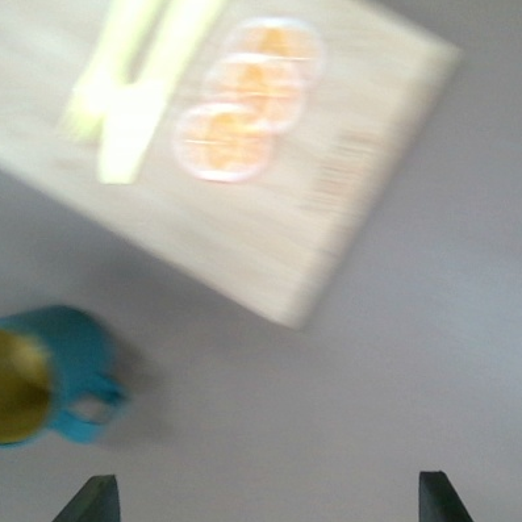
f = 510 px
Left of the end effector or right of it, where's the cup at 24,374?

left

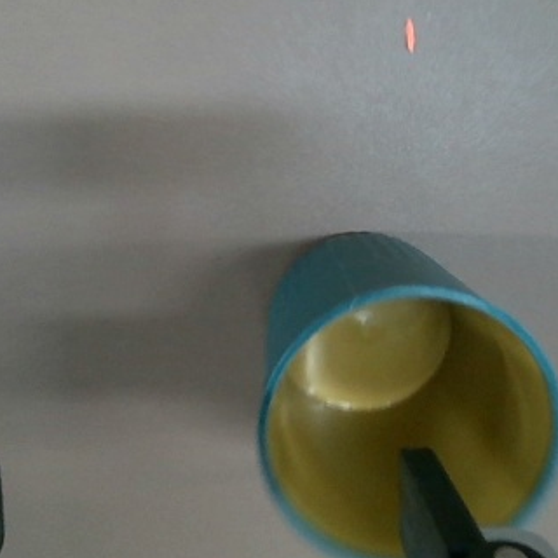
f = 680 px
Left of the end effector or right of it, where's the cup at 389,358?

right

